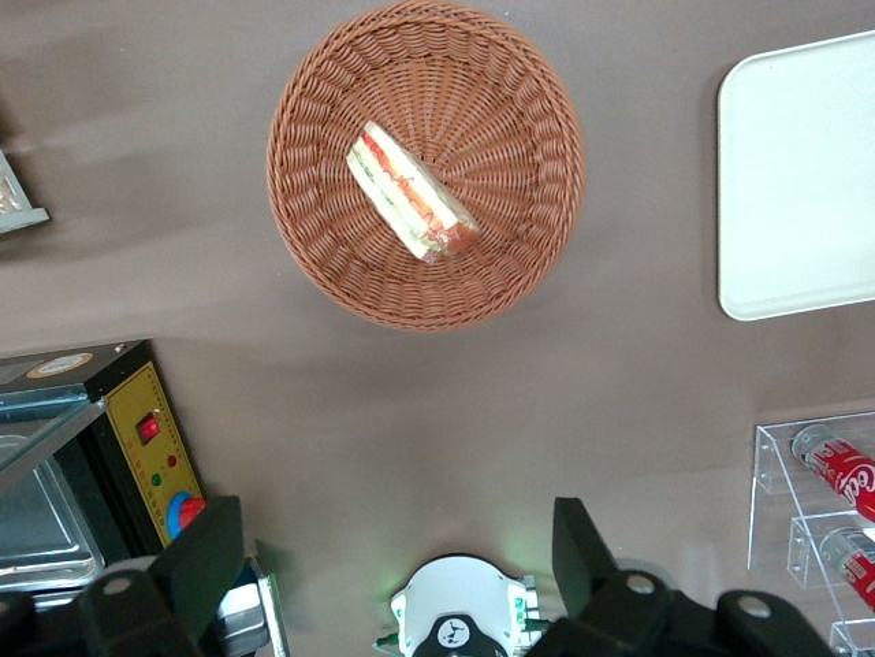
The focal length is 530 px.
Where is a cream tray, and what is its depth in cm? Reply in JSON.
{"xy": [808, 178], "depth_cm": 53.4}
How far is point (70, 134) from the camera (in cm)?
53.0
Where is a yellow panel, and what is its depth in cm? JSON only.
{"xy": [152, 444], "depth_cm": 58.0}
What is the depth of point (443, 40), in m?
0.47
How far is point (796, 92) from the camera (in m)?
0.51
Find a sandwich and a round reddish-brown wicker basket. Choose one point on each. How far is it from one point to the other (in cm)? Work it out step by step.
Sandwich: pixel (412, 195), depth ~ 44.8 cm
Round reddish-brown wicker basket: pixel (315, 241), depth ~ 53.2 cm
Gap in the image plane ~ 10.5 cm
Depth gap = 53.2 - 44.8 = 8.4 cm
Total distance = sqrt(gap in the image plane**2 + depth gap**2) = sqrt(10.5**2 + 8.4**2) = 13.4 cm
